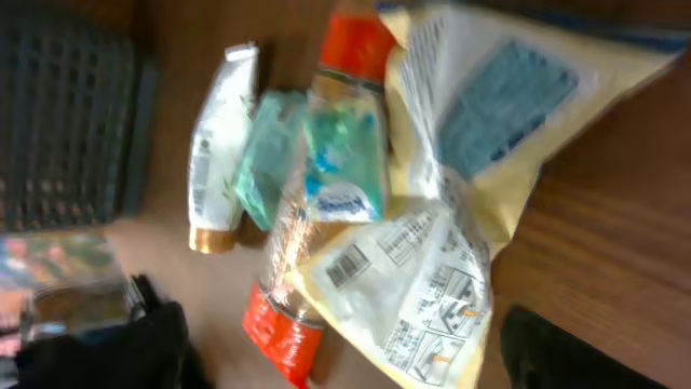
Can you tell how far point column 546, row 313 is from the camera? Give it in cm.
about 17.6 cm

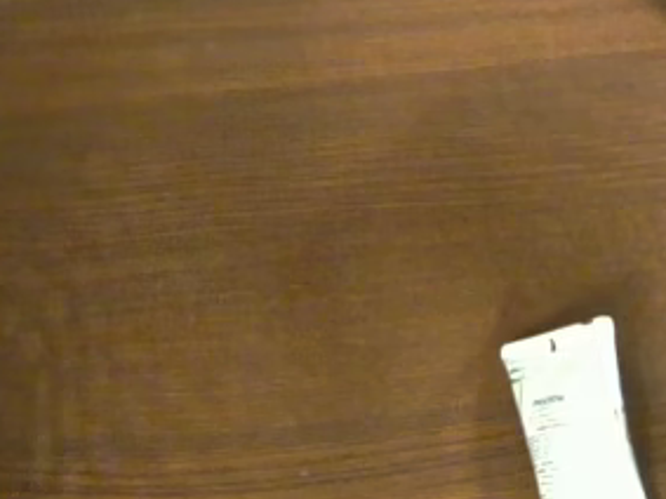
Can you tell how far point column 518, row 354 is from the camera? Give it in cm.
about 45.5 cm

